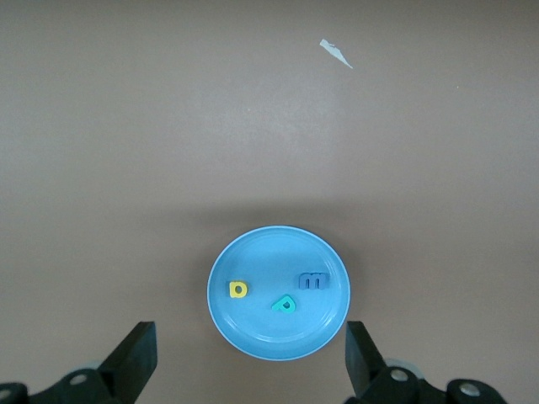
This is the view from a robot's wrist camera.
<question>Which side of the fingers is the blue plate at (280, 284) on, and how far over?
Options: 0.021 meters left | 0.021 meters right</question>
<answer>0.021 meters right</answer>
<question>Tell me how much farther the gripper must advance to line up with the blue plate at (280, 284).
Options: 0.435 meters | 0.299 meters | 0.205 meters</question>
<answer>0.299 meters</answer>
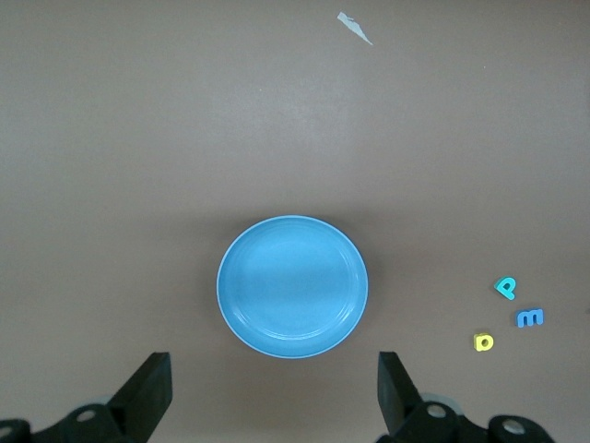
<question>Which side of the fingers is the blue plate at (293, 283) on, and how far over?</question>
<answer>0.004 meters right.</answer>
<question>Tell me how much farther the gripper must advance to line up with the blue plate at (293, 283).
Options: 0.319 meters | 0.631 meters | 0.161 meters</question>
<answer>0.319 meters</answer>
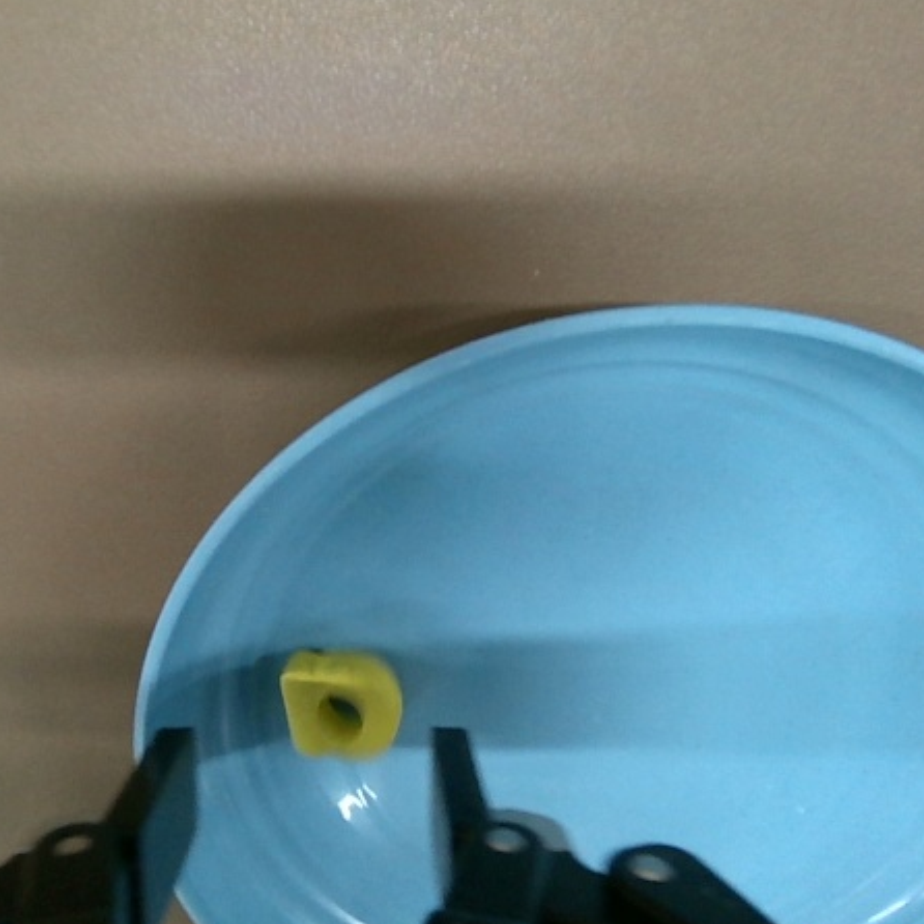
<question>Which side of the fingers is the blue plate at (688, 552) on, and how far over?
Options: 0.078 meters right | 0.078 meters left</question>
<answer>0.078 meters right</answer>
